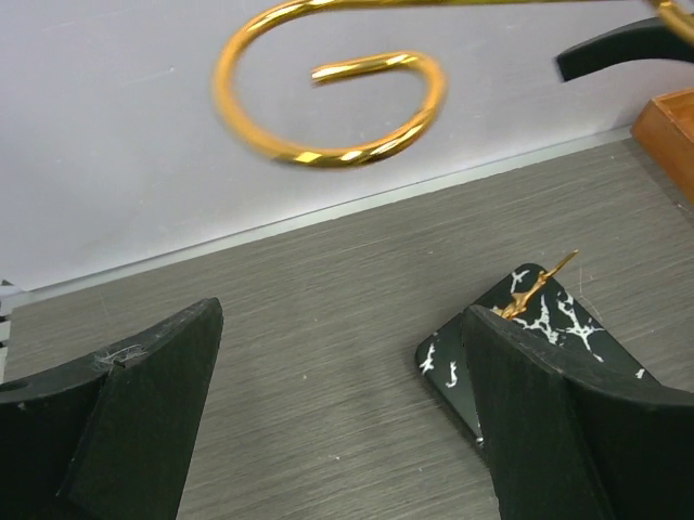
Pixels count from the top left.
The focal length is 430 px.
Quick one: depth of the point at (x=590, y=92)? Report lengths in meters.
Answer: The camera is 0.448 meters from the point at (x=590, y=92).
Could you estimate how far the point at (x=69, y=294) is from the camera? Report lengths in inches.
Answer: Around 17.1 inches.
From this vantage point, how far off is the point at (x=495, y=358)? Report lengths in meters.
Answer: Approximately 0.117 meters.
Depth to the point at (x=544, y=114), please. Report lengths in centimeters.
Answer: Roughly 45.7 centimeters.
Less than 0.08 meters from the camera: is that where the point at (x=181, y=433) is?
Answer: Nope
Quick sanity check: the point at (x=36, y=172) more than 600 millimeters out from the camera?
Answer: Nope
